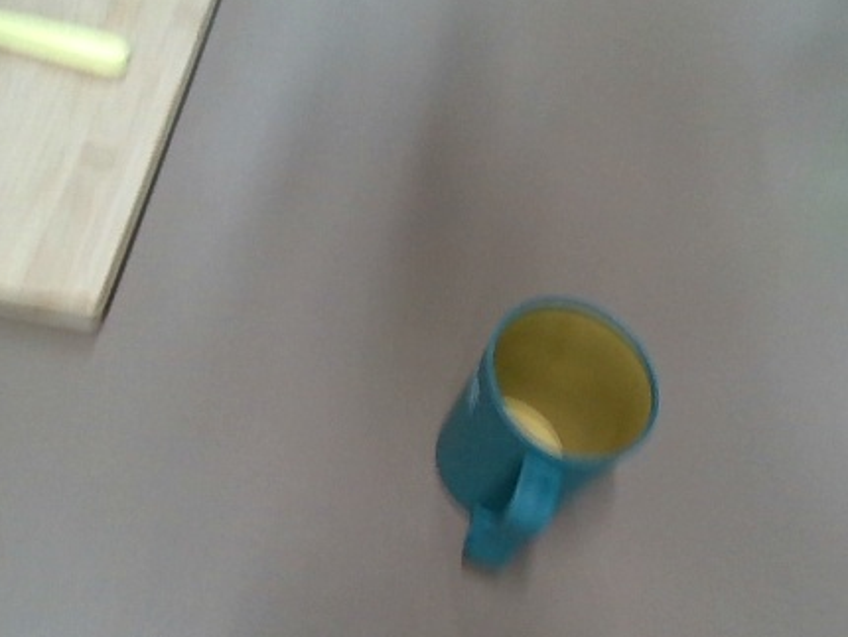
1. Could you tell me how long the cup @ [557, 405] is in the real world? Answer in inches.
4.6 inches
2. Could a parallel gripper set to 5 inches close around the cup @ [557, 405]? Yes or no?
yes
